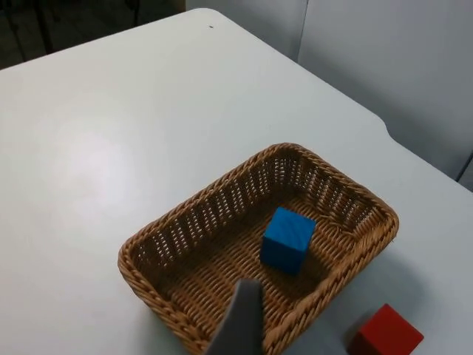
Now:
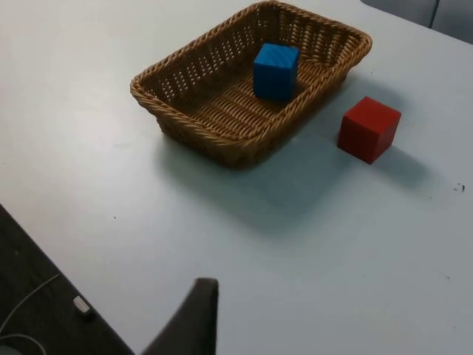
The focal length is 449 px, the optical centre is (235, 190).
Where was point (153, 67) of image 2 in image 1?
[149, 228]
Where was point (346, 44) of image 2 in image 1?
[369, 215]
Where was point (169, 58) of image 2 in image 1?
[169, 215]
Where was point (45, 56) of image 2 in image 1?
[35, 163]
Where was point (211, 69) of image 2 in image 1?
[215, 219]
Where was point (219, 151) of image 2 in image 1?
out of view
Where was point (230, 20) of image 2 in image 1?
[244, 166]
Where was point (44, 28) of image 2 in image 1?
[41, 122]
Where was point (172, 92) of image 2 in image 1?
[168, 252]
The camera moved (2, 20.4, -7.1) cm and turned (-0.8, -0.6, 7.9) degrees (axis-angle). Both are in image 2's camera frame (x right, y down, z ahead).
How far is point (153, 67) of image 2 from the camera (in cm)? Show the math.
In image 1: (149, 228)
Lens distortion: small
With the camera's turn undone = (149, 228) rotated by (0.8, 0.6, -7.9) degrees = (160, 233)
Shift in y = 233 - 67 = 166 px
Pixels from centre = 233 - 190 = 43 px
Depth = (focal length × move down - pixels from centre × move ahead) / shift = (449 × 20.4 - 43 × (-7.1)) / 166 = (9159.6 - (-305.3)) / 166 = 9464.9 / 166 = 57.0 cm
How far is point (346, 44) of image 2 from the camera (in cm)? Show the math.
In image 1: (369, 215)
Lens distortion: small
With the camera's turn undone = (369, 215) rotated by (0.8, 0.6, -7.9) degrees = (376, 190)
Shift in y = 190 - 44 = 146 px
Pixels from centre = 190 - 190 = 0 px
Depth = (focal length × move down - pixels from centre × move ahead) / shift = (449 × 20.4 - 0 × (-7.1)) / 146 = (9159.6 - 0) / 146 = 9159.6 / 146 = 62.7 cm
